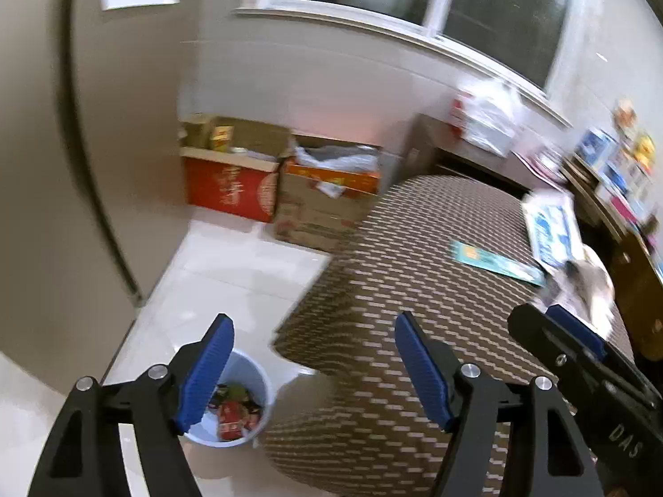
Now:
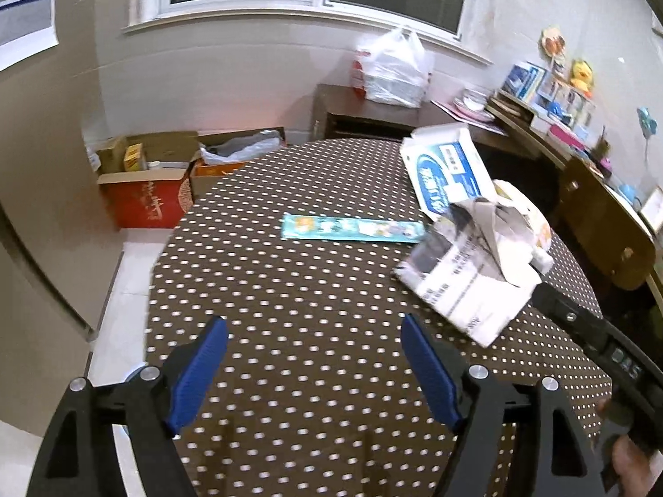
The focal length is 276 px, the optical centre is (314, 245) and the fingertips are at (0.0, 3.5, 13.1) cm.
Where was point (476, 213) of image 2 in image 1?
[583, 271]
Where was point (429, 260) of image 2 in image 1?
[551, 302]
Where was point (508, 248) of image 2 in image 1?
[597, 301]
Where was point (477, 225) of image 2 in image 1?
[582, 280]
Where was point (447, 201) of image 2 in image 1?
[552, 255]
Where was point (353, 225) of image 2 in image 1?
[499, 261]
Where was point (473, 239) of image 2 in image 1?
[575, 289]
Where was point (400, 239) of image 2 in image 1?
[530, 280]
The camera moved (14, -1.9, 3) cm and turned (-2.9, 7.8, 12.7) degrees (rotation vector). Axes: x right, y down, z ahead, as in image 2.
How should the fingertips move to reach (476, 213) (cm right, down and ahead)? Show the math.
Match in image 1: (583, 271)
Lens distortion: too large to triangulate
Estimated depth ≈ 21.3 cm
Right of the camera ≈ 14.4 cm
Down from the camera ≈ -2.8 cm
From the fingertips = (right, down, depth) - fingertips = (14.4, -2.8, 21.3) - (0.0, 3.5, 13.1) = (14.4, -6.3, 8.2) cm
Between the fingers? no
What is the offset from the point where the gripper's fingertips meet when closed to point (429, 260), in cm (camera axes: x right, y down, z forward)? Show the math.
Match in image 1: (551, 302)
Lens distortion: too large to triangulate
Estimated depth ≈ 22.7 cm
Right of the camera ≈ 10.1 cm
Down from the camera ≈ 1.4 cm
From the fingertips = (right, down, depth) - fingertips = (10.1, 1.4, 22.7) - (0.0, 3.5, 13.1) = (10.1, -2.1, 9.6) cm
Between the fingers? no
